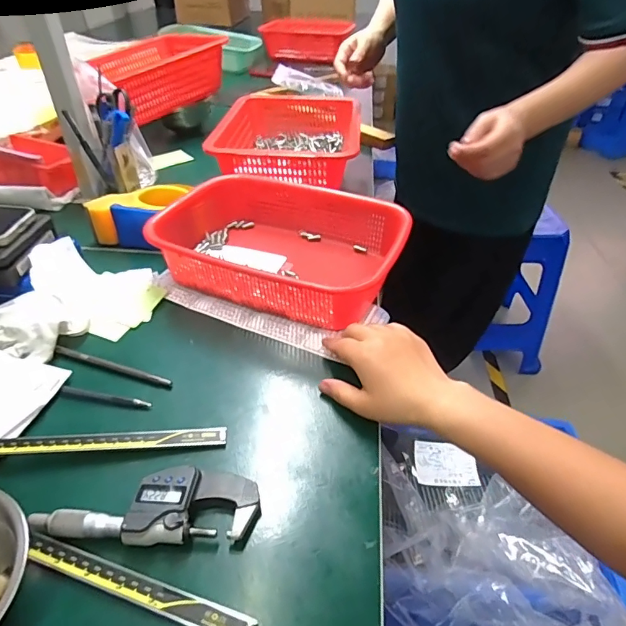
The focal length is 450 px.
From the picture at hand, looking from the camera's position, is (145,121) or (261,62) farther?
(261,62)

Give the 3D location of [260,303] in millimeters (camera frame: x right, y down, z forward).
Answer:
(-59, -11, 509)

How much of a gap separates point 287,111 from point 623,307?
144.8cm

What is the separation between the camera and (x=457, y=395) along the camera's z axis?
365 mm

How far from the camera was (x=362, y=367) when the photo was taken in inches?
15.47

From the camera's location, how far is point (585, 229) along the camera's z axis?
2032mm

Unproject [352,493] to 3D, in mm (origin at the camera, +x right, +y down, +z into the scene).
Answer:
(32, 144, 364)

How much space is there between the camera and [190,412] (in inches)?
16.51

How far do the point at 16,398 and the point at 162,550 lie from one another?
0.684ft

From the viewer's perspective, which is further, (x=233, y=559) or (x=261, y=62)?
(x=261, y=62)

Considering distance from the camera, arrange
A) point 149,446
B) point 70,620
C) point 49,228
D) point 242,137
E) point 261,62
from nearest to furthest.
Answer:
1. point 70,620
2. point 149,446
3. point 49,228
4. point 242,137
5. point 261,62

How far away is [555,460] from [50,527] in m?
0.364

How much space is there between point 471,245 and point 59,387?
768 mm

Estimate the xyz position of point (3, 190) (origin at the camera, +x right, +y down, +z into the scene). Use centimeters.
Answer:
(-45.3, -17.9, 66.5)

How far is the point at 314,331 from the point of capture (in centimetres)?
49.7

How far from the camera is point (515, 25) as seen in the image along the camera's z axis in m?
0.619

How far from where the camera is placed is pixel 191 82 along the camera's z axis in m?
0.875

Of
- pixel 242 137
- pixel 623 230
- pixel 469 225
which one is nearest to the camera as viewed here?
pixel 242 137

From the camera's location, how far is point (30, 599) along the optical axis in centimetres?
30.7

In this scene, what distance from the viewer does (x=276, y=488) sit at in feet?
1.206

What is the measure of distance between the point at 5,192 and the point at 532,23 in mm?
774

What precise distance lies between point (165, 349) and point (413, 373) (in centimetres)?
25.9
